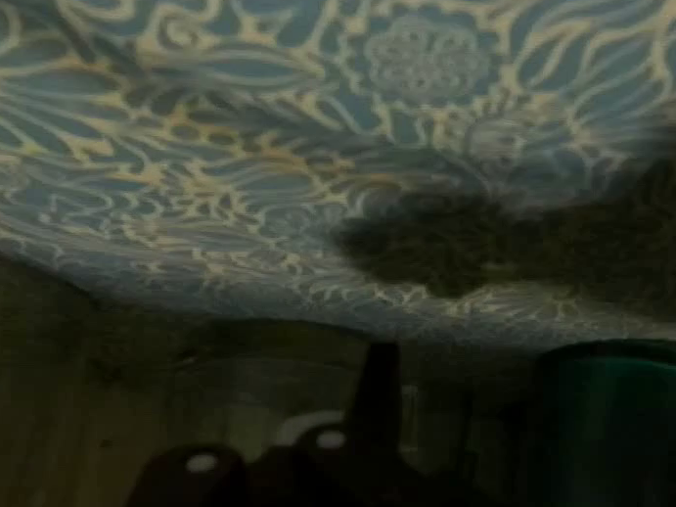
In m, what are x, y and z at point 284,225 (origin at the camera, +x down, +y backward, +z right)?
(-0.005, -0.146, -0.010)

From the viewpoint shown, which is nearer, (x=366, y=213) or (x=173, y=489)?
(x=173, y=489)

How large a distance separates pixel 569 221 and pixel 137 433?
16.1 cm

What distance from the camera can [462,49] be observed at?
0.09m

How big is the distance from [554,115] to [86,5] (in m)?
0.06

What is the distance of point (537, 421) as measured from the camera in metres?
0.26

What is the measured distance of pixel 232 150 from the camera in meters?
0.12

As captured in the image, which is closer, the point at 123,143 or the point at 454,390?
the point at 123,143

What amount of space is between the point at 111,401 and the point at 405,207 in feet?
0.45

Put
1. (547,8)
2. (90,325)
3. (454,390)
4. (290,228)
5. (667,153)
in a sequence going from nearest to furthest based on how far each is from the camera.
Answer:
(547,8) < (667,153) < (290,228) < (90,325) < (454,390)

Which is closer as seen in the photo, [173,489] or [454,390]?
[173,489]

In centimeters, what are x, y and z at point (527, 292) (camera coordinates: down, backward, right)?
(1.0, -17.7, 4.8)

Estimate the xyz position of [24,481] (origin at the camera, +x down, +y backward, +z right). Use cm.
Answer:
(6.1, -20.5, -8.2)

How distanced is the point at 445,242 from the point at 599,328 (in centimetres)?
8.2

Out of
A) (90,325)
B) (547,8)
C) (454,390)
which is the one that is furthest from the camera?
(454,390)

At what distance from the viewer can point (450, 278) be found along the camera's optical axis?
0.17m

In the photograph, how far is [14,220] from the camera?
0.15 m

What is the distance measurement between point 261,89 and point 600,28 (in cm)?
4.6

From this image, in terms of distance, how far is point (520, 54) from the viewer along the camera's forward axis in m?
0.09

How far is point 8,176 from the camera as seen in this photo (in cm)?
13.3

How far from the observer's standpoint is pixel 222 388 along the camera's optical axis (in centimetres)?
22.4

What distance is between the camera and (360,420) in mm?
124
